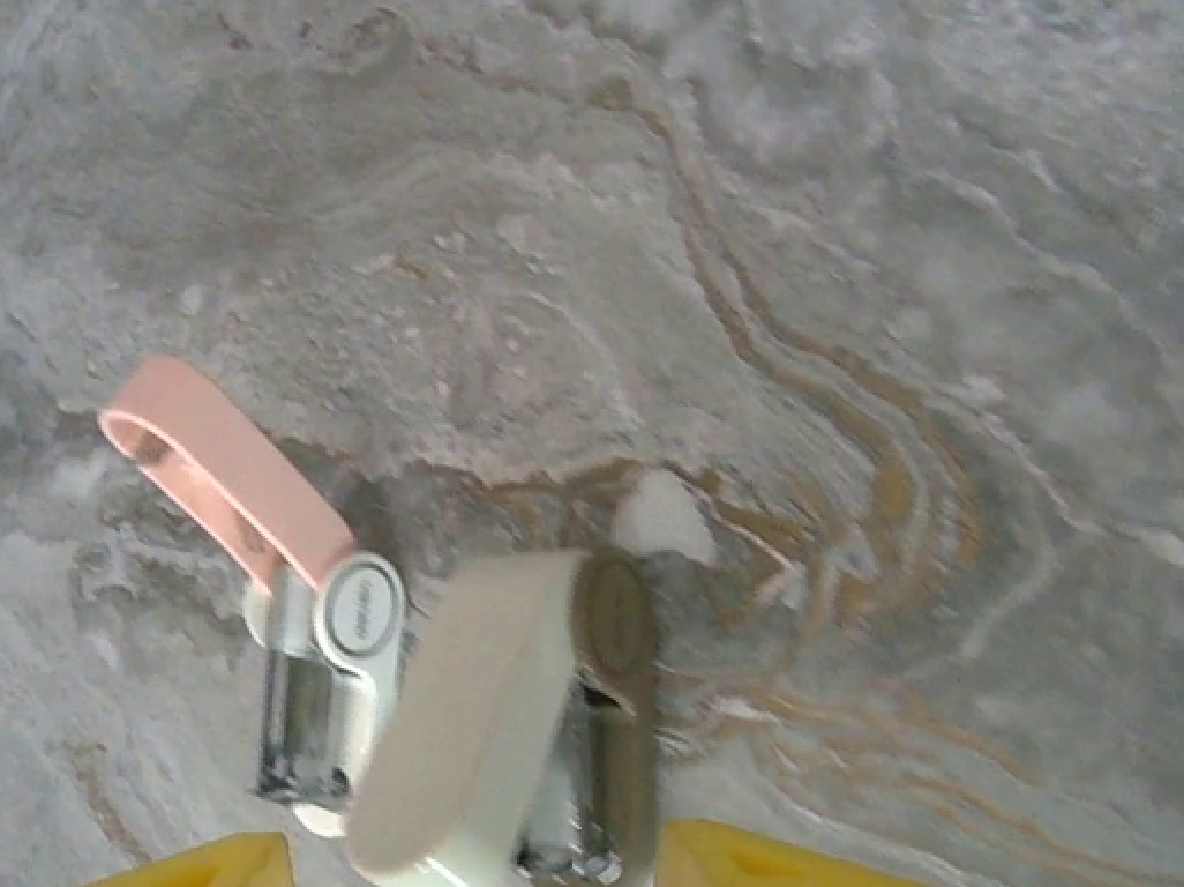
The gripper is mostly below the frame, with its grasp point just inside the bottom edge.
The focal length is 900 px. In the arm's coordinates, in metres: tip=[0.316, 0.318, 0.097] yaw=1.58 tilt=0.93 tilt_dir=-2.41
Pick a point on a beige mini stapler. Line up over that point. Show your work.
Beige mini stapler: at (462, 747)
Going straight down, the gripper lands at: (780, 804)
Gap right in the picture: about -0.028 m
Gap up in the picture: about 0.011 m
Picture right, in the arm's axes = (cos(yaw), sin(yaw)) = (cos(1.58), sin(1.58)) = (-0.009, 1.000)
Picture up, in the arm's axes = (-sin(yaw), cos(yaw)) = (-1.000, -0.009)
Move = gap right * picture right + gap up * picture up = -0.028 * (-0.009, 1.000) + 0.011 * (-1.000, -0.009) = (-0.011, -0.028) m
Target = tip + move = (0.316, 0.318) + (-0.011, -0.028) = (0.305, 0.290) m
Distance to move = sqrt((-0.011)^2 + (-0.028)^2) = 0.030 m
Lined up before the move (within 0.02 m)? 0.030 >= 0.02, so no
